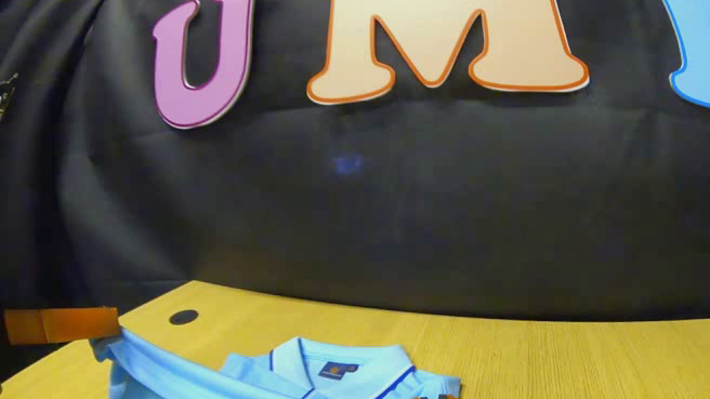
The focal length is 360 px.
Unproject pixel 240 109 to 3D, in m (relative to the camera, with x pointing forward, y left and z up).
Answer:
(0.496, 0.180, 0.158)

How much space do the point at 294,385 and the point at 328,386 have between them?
3.7cm

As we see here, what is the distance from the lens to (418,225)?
445 millimetres

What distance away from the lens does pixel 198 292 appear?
63.8cm

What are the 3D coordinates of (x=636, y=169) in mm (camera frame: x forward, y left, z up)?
(321, -341, 58)

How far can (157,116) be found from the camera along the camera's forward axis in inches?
21.98

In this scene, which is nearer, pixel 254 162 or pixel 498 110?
pixel 498 110

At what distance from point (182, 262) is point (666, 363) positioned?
2.698 ft

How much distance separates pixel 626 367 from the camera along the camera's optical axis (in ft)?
0.820

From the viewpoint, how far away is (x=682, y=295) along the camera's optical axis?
30.8 cm

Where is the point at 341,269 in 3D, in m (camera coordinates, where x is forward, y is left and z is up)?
(0.505, 0.022, -0.118)

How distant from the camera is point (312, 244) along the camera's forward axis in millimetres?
510

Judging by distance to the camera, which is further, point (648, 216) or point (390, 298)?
point (390, 298)

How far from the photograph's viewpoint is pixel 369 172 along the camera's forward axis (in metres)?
0.453

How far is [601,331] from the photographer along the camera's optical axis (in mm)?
335

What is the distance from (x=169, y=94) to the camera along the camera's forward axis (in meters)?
0.536

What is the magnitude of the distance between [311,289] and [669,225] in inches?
21.55

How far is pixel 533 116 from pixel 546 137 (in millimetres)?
34

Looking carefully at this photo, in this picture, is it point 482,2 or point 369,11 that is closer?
point 482,2

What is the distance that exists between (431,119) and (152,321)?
0.595 meters

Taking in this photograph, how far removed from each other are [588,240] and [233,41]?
609mm
